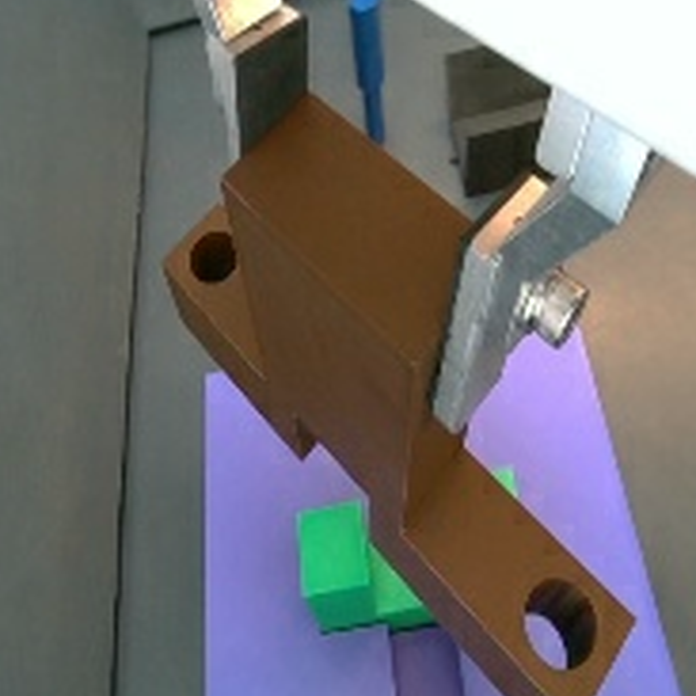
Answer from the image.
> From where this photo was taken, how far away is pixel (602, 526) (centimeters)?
31.1 centimeters.
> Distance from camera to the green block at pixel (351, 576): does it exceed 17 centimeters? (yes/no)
Yes.
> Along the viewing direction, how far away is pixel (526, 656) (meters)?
0.175 meters.
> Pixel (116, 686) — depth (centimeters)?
35.8 centimeters.
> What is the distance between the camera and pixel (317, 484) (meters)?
0.339 meters.
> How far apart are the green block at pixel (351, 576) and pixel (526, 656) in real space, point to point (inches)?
4.0 inches.
